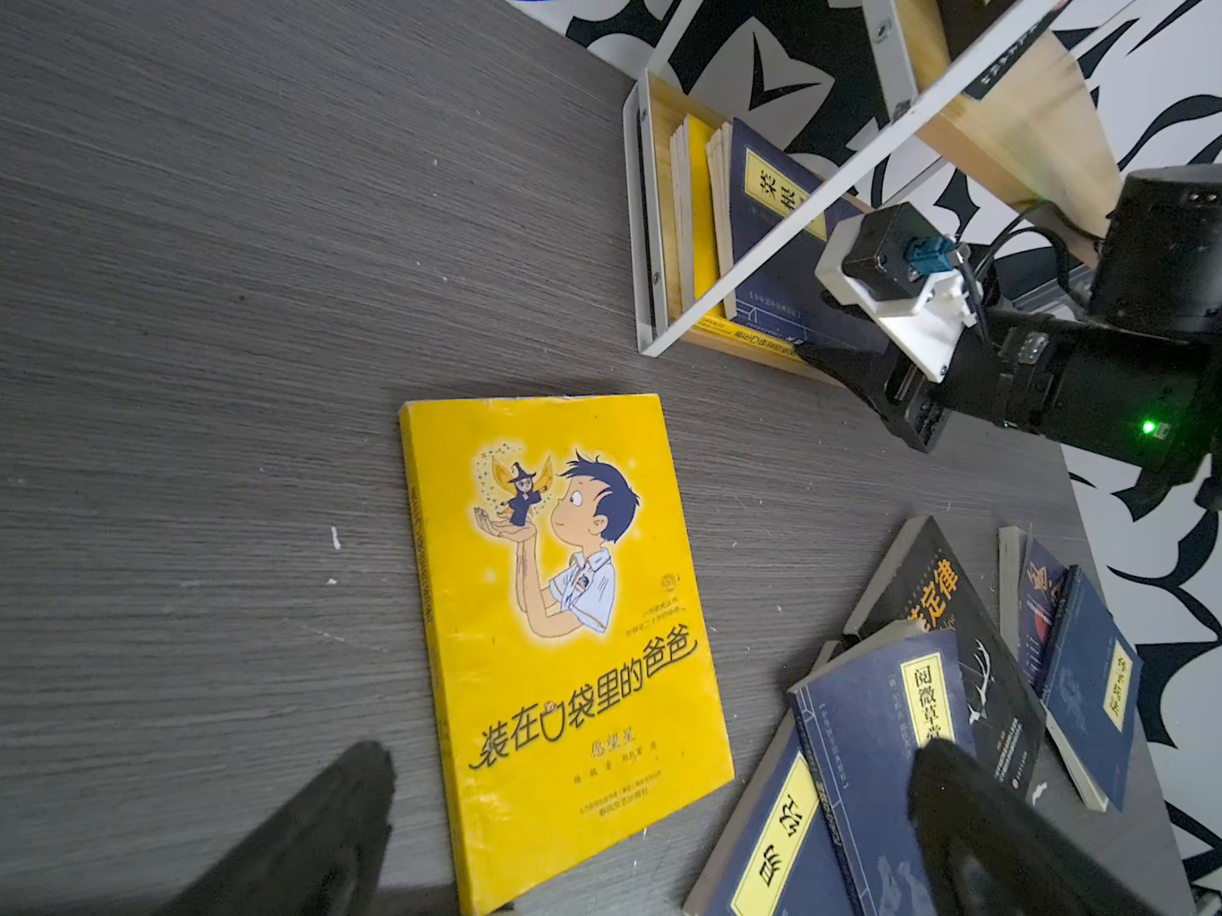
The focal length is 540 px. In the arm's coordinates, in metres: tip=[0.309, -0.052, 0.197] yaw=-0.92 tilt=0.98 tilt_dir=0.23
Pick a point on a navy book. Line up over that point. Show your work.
Navy book: pixel (884, 699)
Where the gripper would land: (421, 737)
Error right in the picture: about 0.292 m
Error up in the picture: about 0.013 m
Picture right, in the arm's axes = (cos(yaw), sin(yaw)) = (cos(-0.92), sin(-0.92)) = (0.606, -0.796)
Picture up, in the arm's axes = (-sin(yaw), cos(yaw)) = (0.796, 0.606)
Move = error right * picture right + error up * picture up = 0.292 * (0.606, -0.796) + 0.013 * (0.796, 0.606) = (0.187, -0.225) m
Goal = tip + move = (0.309, -0.052) + (0.187, -0.225) = (0.496, -0.277) m
Distance to move = sqrt(0.187^2 + (-0.225)^2) = 0.293 m
Already lined up (within 0.02 m)? 0.293 >= 0.02, so no
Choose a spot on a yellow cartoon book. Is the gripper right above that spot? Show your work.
Yellow cartoon book: pixel (576, 696)
Where the gripper would land: (421, 737)
Error right in the picture: about 0.068 m
Error up in the picture: about 0.015 m
Picture right, in the arm's axes = (cos(yaw), sin(yaw)) = (cos(-0.92), sin(-0.92)) = (0.606, -0.796)
Picture up, in the arm's axes = (-sin(yaw), cos(yaw)) = (0.796, 0.606)
Move = error right * picture right + error up * picture up = 0.068 * (0.606, -0.796) + 0.015 * (0.796, 0.606) = (0.053, -0.045) m
Goal = tip + move = (0.309, -0.052) + (0.053, -0.045) = (0.362, -0.097) m
Distance to move = sqrt(0.053^2 + (-0.045)^2) = 0.070 m
Lined up (within 0.02 m)? 0.070 >= 0.02, so no
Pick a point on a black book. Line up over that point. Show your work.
Black book: pixel (922, 588)
Where the gripper would land: (421, 737)
Error right in the picture: about 0.375 m
Error up in the picture: about 0.093 m
Picture right, in the arm's axes = (cos(yaw), sin(yaw)) = (cos(-0.92), sin(-0.92)) = (0.606, -0.796)
Picture up, in the arm's axes = (-sin(yaw), cos(yaw)) = (0.796, 0.606)
Move = error right * picture right + error up * picture up = 0.375 * (0.606, -0.796) + 0.093 * (0.796, 0.606) = (0.301, -0.242) m
Goal = tip + move = (0.309, -0.052) + (0.301, -0.242) = (0.610, -0.294) m
Distance to move = sqrt(0.301^2 + (-0.242)^2) = 0.386 m
Already lined up (within 0.02 m)? 0.386 >= 0.02, so no
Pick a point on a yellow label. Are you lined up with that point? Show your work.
Yellow label: pixel (765, 878)
Where the gripper would land: (421, 737)
Error right in the picture: about 0.192 m
Error up in the picture: about -0.072 m
Picture right, in the arm's axes = (cos(yaw), sin(yaw)) = (cos(-0.92), sin(-0.92)) = (0.606, -0.796)
Picture up, in the arm's axes = (-sin(yaw), cos(yaw)) = (0.796, 0.606)
Move = error right * picture right + error up * picture up = 0.192 * (0.606, -0.796) + (-0.072) * (0.796, 0.606) = (0.059, -0.196) m
Goal = tip + move = (0.309, -0.052) + (0.059, -0.196) = (0.368, -0.248) m
Distance to move = sqrt(0.059^2 + (-0.196)^2) = 0.205 m
Lined up (within 0.02 m)? 0.205 >= 0.02, so no
